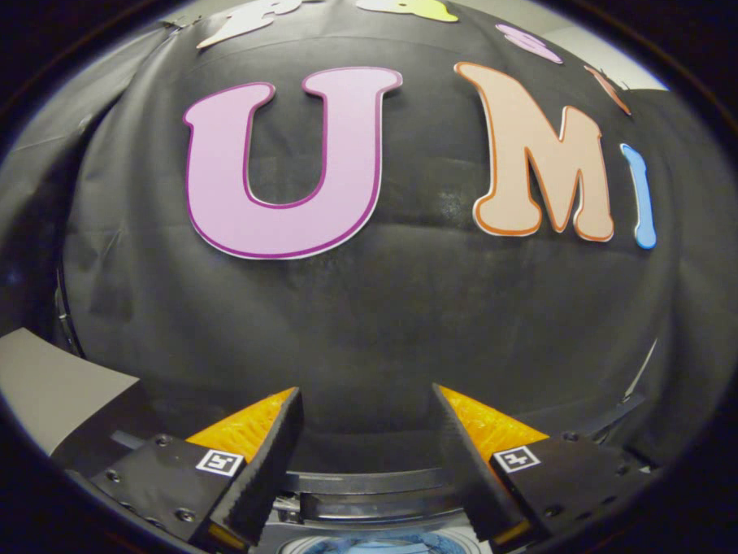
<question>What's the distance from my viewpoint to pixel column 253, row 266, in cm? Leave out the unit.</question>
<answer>27.2</answer>
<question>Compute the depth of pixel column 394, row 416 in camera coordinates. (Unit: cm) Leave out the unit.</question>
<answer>30.6</answer>
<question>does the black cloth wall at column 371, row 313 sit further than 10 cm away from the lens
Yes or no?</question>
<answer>yes</answer>
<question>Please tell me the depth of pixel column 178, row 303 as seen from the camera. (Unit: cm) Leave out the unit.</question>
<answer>27.7</answer>
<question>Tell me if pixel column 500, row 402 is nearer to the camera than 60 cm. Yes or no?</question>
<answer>yes</answer>
